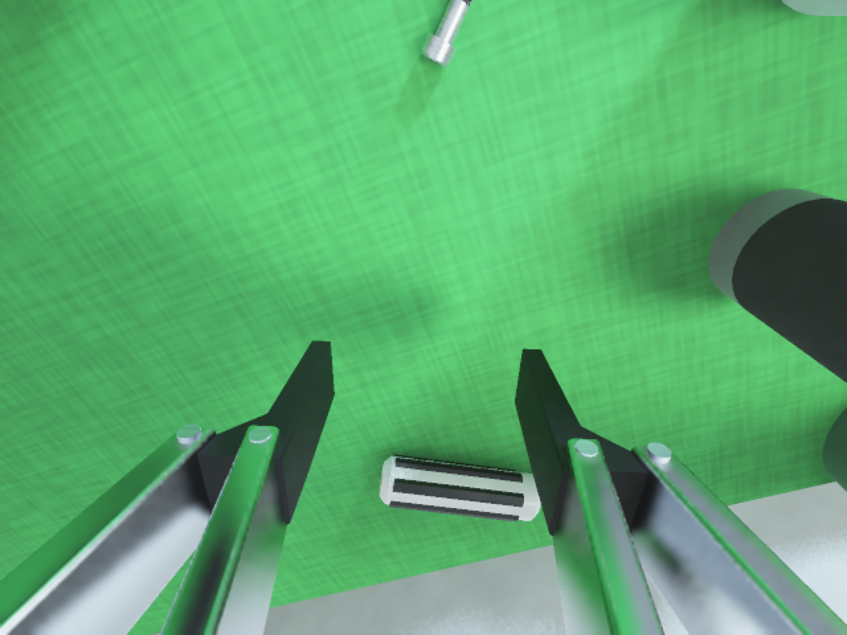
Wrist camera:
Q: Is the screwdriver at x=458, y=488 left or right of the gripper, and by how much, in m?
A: right 0.015 m
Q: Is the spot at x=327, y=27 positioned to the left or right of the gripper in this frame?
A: left
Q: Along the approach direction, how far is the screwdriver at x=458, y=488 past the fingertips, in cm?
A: around 3.1 cm
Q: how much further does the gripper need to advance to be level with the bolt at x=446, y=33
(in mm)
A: around 37 mm
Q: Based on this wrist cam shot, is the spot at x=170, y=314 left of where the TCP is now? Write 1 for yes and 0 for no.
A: 1
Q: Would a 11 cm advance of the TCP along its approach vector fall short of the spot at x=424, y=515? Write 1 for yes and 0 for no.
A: 0
